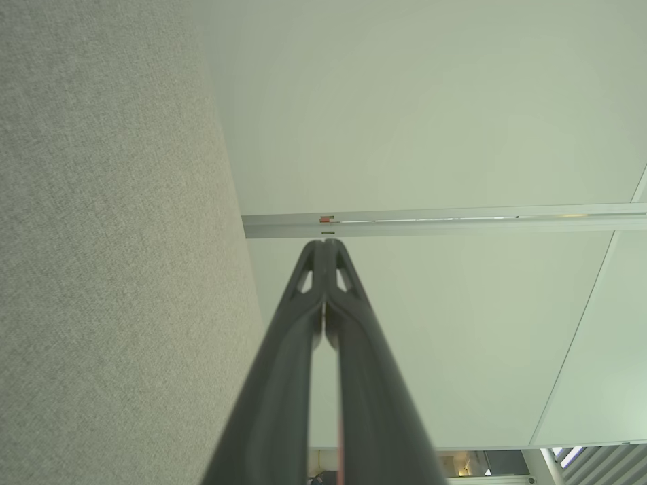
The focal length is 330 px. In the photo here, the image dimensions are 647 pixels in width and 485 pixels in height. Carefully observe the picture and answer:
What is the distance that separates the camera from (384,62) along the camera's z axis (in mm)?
648

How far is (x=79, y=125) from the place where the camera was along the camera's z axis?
0.18m

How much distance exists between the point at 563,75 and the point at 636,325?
29.60 inches

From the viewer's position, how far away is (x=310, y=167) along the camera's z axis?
766mm

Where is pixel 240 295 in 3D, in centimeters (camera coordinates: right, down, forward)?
(-11.6, 7.3, 46.0)

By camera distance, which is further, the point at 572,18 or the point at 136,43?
the point at 572,18

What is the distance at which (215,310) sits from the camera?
1.206 ft

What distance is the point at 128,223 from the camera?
8.61 inches

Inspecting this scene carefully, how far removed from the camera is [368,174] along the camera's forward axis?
0.77 meters

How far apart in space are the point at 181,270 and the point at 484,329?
92.2cm

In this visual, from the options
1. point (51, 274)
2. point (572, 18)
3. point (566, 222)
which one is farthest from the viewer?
point (566, 222)

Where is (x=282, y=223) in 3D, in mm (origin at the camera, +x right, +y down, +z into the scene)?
(-104, -50, 837)

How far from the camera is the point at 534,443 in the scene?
119.2cm

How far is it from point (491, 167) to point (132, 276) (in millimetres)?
753

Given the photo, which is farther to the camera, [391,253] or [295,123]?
[391,253]

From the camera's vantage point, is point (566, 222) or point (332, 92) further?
point (566, 222)

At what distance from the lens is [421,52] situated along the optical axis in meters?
0.64

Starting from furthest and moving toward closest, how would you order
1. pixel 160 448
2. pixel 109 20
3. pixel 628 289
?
1. pixel 628 289
2. pixel 160 448
3. pixel 109 20

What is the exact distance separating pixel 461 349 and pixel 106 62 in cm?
106.1

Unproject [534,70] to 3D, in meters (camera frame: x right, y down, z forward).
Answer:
(0.417, -0.339, 0.644)

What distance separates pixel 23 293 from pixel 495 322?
3.402 ft

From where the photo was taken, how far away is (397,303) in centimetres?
92.5

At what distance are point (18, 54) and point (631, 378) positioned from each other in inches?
58.88
